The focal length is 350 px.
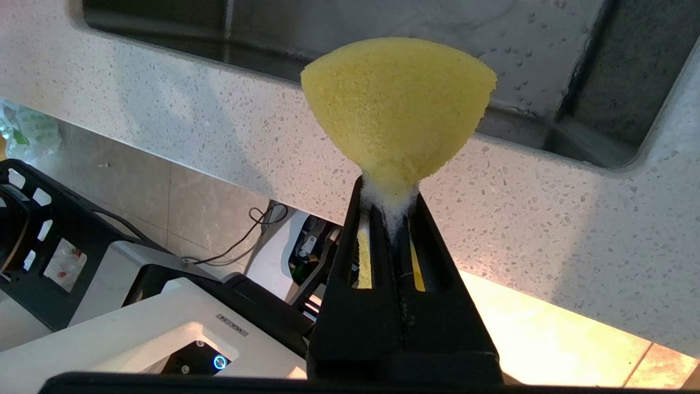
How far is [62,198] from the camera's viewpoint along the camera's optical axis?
463 millimetres

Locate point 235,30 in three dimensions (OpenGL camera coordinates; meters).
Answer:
(-0.174, 0.253, -0.530)

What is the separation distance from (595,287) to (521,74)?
27.5cm

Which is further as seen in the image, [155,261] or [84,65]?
[155,261]

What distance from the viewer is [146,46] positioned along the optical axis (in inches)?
12.79

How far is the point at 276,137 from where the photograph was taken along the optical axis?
0.982 feet

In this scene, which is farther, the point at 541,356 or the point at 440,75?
the point at 541,356

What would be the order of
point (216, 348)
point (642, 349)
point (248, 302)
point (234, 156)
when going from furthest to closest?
point (642, 349)
point (248, 302)
point (216, 348)
point (234, 156)

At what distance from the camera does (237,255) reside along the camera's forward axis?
1449 mm

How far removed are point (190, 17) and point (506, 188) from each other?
0.456 m

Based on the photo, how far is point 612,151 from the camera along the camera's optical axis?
255 millimetres

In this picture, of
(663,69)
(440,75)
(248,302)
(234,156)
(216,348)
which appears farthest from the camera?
(248,302)

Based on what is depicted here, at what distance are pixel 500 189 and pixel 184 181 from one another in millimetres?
1553

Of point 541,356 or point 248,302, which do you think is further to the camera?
point 541,356

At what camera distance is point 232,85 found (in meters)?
0.299

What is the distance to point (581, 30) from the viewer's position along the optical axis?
39.0 cm

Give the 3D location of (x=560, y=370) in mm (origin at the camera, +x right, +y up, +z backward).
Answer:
(688, -566, -1138)

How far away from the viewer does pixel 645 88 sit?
0.243 m

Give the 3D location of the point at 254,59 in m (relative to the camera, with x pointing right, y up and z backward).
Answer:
(-0.137, 0.196, -0.499)

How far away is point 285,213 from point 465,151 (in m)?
0.882

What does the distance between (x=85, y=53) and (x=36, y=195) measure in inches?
9.55

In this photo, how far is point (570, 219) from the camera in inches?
9.53

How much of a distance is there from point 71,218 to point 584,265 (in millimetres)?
573
